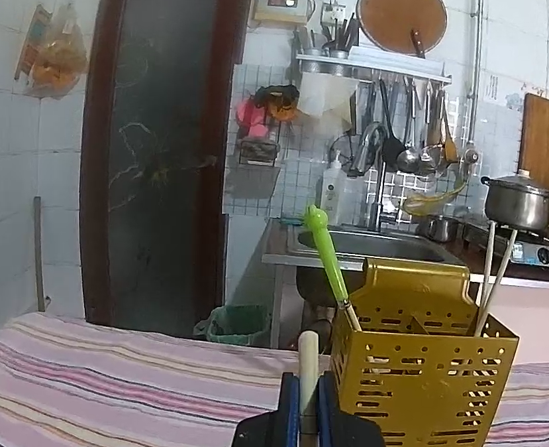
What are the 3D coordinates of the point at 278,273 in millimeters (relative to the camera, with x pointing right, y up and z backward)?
(11, -145, -1191)

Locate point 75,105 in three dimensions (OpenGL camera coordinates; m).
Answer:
(-0.856, 0.532, -1.568)

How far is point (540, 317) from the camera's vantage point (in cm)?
109.9

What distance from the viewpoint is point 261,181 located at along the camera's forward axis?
1593 millimetres

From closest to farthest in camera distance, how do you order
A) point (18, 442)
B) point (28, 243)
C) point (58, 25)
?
point (18, 442), point (58, 25), point (28, 243)

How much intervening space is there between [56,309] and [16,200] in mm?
553

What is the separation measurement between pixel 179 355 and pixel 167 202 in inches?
49.01

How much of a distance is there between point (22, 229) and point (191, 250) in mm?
772

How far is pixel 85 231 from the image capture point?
1.657 m

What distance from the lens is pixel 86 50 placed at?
152.0cm

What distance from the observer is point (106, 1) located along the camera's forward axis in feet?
4.903

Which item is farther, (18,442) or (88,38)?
(88,38)

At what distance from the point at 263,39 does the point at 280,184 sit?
0.586 m

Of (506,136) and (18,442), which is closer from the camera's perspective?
(18,442)

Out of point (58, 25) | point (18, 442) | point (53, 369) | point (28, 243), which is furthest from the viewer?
point (28, 243)

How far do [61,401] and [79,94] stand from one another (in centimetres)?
155.7

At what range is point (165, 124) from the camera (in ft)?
5.227

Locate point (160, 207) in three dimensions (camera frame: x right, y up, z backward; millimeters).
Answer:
(-469, 75, -1647)

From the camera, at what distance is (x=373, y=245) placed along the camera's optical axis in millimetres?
1265

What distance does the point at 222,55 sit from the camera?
5.011 ft

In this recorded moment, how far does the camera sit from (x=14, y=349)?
418mm

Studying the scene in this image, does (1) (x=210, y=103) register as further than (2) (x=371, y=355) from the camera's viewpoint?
Yes

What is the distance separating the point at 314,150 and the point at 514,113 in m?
0.891
